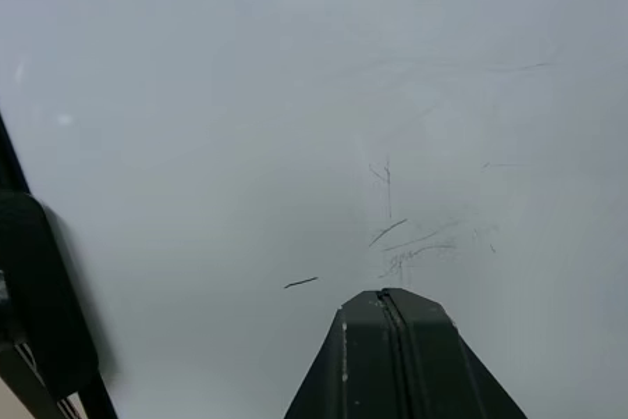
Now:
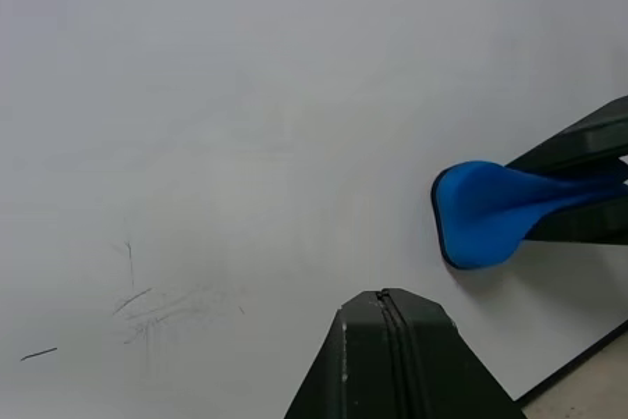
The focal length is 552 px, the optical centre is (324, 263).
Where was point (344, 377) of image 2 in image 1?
on the gripper
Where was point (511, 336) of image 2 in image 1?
out of view
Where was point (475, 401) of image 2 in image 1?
on the gripper
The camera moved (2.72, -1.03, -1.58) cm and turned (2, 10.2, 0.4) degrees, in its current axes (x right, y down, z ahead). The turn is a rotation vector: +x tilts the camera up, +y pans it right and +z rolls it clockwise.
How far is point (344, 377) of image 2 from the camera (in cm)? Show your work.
Match in image 1: it moves with the camera, so can't triangulate
Depth ≈ 6.8 cm
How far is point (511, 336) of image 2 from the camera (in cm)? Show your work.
Match in image 1: out of view, so can't triangulate
Depth ≈ 19.4 cm
